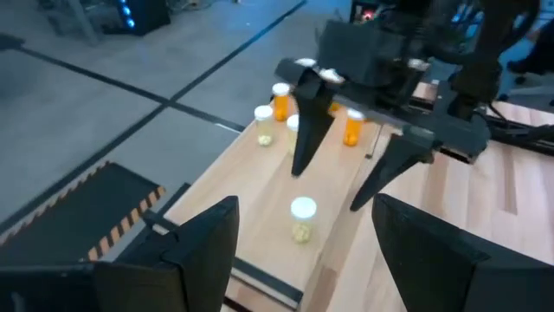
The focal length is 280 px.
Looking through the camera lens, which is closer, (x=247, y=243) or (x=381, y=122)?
(x=381, y=122)

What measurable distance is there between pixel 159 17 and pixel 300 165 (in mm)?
3583

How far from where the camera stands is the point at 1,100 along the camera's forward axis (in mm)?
2213

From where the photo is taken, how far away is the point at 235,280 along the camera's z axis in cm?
29.5

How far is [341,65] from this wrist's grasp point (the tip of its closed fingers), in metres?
0.116

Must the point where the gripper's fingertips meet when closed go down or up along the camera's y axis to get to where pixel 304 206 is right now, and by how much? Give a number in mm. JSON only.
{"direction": "down", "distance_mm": 31}

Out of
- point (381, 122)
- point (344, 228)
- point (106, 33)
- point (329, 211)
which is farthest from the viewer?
point (106, 33)

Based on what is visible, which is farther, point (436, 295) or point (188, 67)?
point (188, 67)

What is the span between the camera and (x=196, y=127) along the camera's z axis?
1979 mm

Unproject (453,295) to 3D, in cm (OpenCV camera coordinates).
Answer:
(4.0, 3.1, 6.4)

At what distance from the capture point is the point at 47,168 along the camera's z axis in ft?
5.652

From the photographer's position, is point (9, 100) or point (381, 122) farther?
point (9, 100)

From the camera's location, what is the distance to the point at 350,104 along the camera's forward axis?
0.250 meters

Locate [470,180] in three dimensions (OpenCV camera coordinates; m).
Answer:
(0.403, 0.046, 0.587)

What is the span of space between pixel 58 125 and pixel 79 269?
99.96 inches

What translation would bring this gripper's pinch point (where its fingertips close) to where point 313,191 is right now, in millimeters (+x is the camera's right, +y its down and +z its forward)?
(36, 25, 274)

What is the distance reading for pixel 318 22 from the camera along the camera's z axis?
10.820 feet

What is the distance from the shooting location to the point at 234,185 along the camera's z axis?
1.278 ft

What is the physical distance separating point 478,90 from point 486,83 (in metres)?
0.020

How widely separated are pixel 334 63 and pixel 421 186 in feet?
1.569

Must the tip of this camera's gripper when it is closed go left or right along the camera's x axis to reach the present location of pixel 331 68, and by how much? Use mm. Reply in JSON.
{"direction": "right", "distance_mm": 25}

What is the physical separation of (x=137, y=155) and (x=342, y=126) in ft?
5.485

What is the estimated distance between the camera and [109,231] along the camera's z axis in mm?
1420

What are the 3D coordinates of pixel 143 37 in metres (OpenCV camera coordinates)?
(-1.489, -1.320, 3.030)

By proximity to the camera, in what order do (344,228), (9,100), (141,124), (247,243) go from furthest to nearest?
(9,100) > (141,124) > (344,228) > (247,243)

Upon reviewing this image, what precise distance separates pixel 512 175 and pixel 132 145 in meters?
1.957

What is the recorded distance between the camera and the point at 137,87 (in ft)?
7.719
